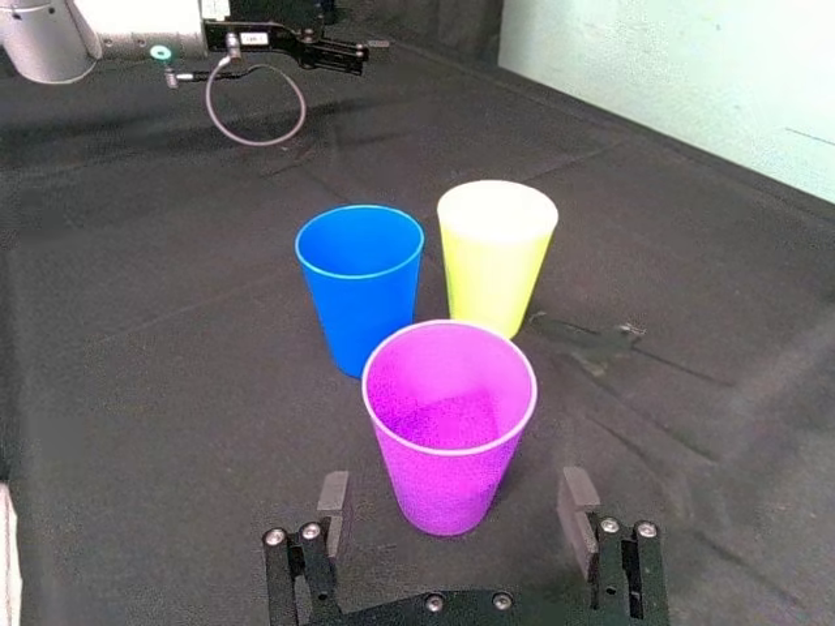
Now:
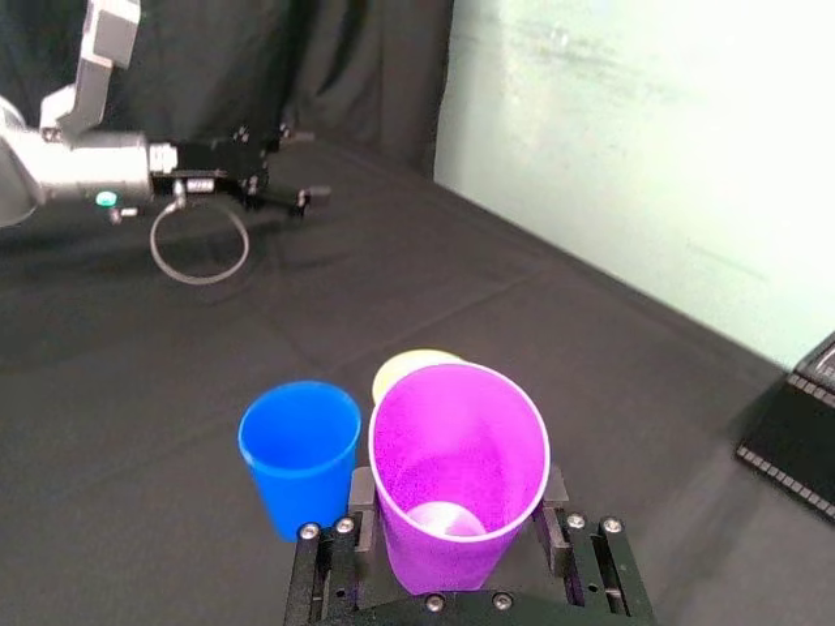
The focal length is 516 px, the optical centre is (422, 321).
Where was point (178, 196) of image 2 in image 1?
[231, 48]
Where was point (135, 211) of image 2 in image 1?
[191, 76]
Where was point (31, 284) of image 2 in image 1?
[97, 159]
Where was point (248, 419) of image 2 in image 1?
[305, 232]
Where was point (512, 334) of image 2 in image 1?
[586, 201]
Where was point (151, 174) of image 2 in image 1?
[204, 22]
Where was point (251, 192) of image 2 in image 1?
[306, 41]
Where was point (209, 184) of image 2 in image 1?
[263, 36]
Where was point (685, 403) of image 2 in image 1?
[787, 267]
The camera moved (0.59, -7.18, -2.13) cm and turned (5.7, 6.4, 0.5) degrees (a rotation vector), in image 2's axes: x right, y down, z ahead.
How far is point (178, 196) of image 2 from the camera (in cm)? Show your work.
In image 1: (231, 48)
Lens distortion: small
Corrected for the turn = (231, 48) rotated by (-5.7, -6.4, -0.5) degrees = (171, 101)
Disparity in y = 101 − 196 = -95 px
Pixels from centre = 101 − 321 = -220 px
Depth = (focal length × move down − pixels from centre × move ahead) ÷ disparity = (516 × (-7.18) − (-220) × (-2.13)) ÷ (-95) = (-3704.88 − 468.6) ÷ (-95) = -4173.48 ÷ (-95) = 43.9 cm
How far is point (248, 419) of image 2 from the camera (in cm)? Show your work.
In image 1: (305, 232)
Lens distortion: small
Corrected for the turn = (305, 232) rotated by (-5.7, -6.4, -0.5) degrees = (244, 283)
Disparity in y = 283 − 419 = -136 px
Pixels from centre = 283 − 321 = -38 px
Depth = (focal length × move down − pixels from centre × move ahead) ÷ disparity = (516 × (-7.18) − (-38) × (-2.13)) ÷ (-136) = (-3704.88 − 80.94) ÷ (-136) = -3785.82 ÷ (-136) = 27.8 cm
